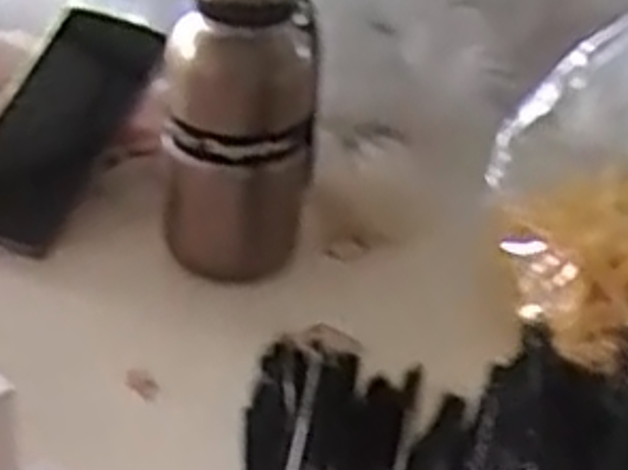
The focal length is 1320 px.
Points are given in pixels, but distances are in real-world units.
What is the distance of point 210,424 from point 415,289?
14.5 cm

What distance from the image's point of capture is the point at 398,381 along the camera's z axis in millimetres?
650

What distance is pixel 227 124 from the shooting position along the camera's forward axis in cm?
70.3

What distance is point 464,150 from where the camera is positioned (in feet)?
2.817

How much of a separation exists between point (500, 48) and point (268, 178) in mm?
213

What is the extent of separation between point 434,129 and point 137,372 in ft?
0.917

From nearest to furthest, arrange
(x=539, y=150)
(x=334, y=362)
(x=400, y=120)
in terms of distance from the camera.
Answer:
(x=334, y=362)
(x=539, y=150)
(x=400, y=120)

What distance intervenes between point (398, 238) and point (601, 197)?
0.453 ft

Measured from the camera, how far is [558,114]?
0.691 metres

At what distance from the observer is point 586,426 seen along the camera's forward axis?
52.7 cm

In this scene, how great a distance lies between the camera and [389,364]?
66.8 centimetres

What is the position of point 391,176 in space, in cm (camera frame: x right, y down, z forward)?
(4.4, -3.3, 74.6)

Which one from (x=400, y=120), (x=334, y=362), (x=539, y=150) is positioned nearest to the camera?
(x=334, y=362)

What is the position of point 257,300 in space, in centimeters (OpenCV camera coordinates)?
(-3.0, 3.5, 70.3)

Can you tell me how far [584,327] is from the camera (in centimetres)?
63.3

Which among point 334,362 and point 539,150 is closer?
point 334,362

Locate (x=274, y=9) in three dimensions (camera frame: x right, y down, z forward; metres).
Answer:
(-0.019, -0.110, 0.653)

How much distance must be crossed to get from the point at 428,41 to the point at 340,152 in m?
0.088

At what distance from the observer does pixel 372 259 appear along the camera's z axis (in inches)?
29.17

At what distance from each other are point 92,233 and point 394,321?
0.613 ft

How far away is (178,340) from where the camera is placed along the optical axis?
0.677m

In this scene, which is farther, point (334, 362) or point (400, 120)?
point (400, 120)
